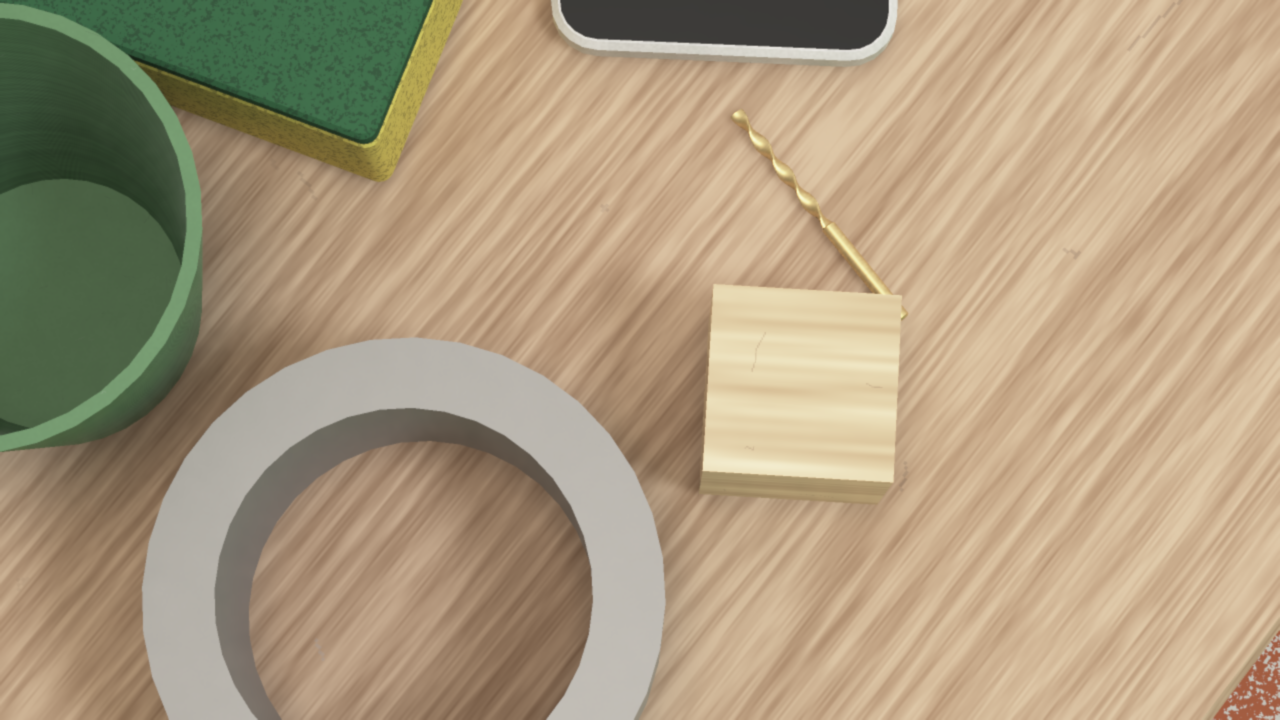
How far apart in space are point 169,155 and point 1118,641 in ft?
0.75

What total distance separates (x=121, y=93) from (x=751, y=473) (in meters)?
0.15

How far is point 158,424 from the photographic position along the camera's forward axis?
1.953 ft

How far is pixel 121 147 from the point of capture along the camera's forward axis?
1.869 ft

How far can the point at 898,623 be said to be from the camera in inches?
23.14

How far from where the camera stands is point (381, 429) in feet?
1.88

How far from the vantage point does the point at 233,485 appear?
54.5 cm

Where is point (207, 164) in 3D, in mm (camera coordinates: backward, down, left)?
(-605, -44, 97)

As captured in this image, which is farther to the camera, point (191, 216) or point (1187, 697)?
point (1187, 697)

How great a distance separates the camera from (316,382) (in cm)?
54.8

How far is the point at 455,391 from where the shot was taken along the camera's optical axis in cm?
54.8

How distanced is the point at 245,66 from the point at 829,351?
0.14 metres

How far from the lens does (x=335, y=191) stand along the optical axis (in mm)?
604

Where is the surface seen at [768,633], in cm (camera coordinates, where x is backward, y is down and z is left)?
(-58.7, 6.0, -2.8)

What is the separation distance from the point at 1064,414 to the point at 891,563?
5.1 centimetres

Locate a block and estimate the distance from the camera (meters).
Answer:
(800, 394), 0.557 meters

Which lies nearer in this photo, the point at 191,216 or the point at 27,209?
the point at 191,216

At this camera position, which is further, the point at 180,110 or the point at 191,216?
the point at 180,110
